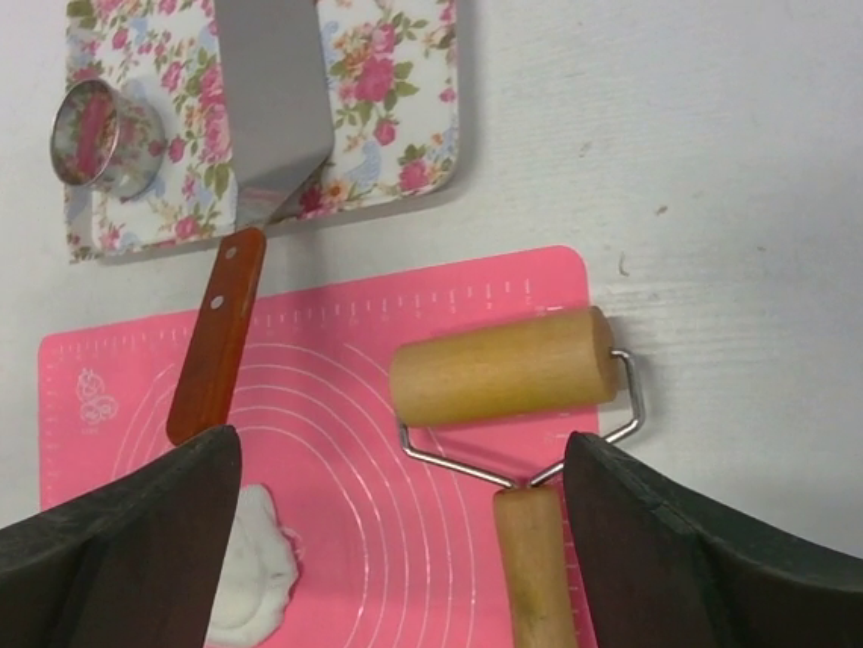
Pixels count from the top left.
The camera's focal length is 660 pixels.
Q1. Is the wooden rolling pin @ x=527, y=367 currently left of the gripper?
A1. no

Q2. Ignoring left and right, is the tray @ x=138, y=41 up or down from the dough in the picture?
A2. up

Q3. Which way must the tray @ x=138, y=41 move, left or right in the image, to line up with the gripper?
A3. right

Q4. The dough stays where it is. Does the wooden rolling pin need to be moved left or right to reach it?
A4. left

Q5. with the dough as reference, is the wooden rolling pin up or down in the image
A5. up

Q6. Destination is the tray @ x=138, y=41. Moving the wooden rolling pin there: closer to the camera or farther from the camera?
A6. farther

